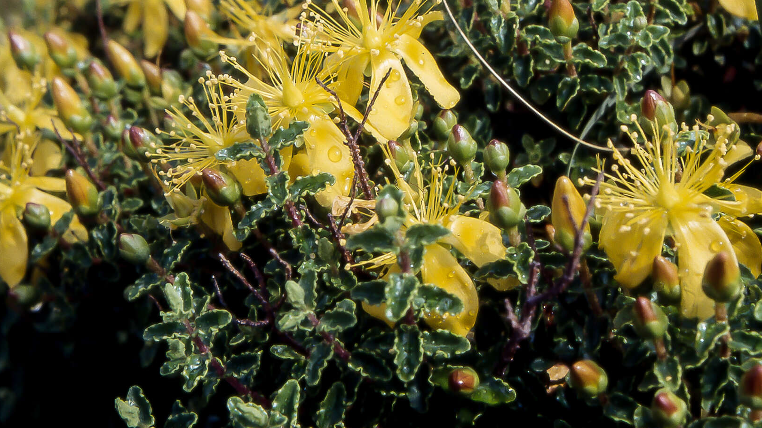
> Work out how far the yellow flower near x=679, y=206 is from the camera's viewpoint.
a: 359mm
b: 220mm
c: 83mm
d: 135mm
d: 135mm
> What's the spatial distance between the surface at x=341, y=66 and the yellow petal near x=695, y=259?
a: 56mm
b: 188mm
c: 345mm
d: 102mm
a: 56mm
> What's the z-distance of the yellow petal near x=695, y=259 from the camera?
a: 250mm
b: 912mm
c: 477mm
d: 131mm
d: 131mm
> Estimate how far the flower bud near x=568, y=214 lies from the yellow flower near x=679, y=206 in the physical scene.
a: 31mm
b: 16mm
b: 16mm
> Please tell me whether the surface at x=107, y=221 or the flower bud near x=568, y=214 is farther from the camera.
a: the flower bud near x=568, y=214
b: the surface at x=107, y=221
b: the surface at x=107, y=221
